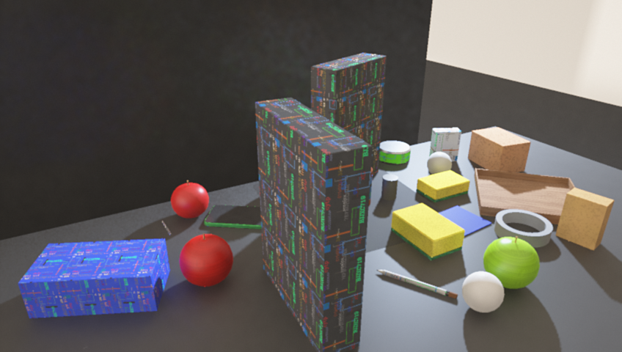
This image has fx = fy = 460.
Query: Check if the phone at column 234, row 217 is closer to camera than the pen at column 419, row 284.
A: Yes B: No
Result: B
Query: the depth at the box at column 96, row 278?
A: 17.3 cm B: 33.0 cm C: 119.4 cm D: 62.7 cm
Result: D
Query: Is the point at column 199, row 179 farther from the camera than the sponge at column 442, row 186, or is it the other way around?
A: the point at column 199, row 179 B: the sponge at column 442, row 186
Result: A
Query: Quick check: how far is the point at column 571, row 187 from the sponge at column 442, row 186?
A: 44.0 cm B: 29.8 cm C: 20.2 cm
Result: B
